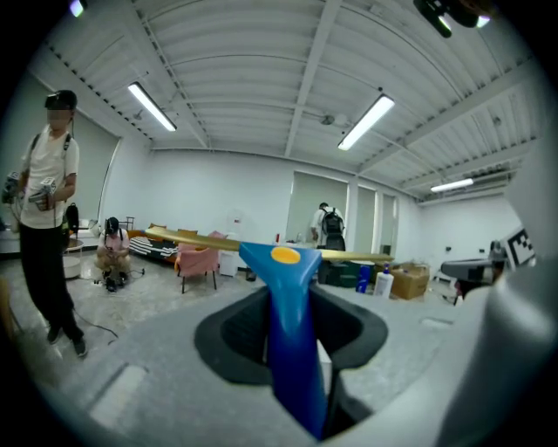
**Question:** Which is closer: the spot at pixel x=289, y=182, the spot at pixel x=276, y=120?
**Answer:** The spot at pixel x=276, y=120

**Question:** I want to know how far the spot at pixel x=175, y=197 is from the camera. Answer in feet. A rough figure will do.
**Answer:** 8 feet

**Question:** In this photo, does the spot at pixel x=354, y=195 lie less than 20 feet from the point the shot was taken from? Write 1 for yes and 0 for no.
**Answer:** 1

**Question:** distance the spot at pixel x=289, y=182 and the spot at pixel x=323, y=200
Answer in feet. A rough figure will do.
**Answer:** 3 feet

